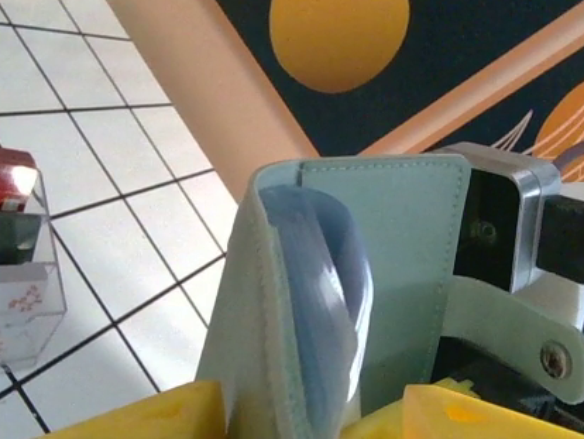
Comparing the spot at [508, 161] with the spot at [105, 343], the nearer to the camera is the spot at [508, 161].
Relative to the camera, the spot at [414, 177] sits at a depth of 6.2 in.
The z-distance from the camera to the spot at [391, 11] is 26.3 in.
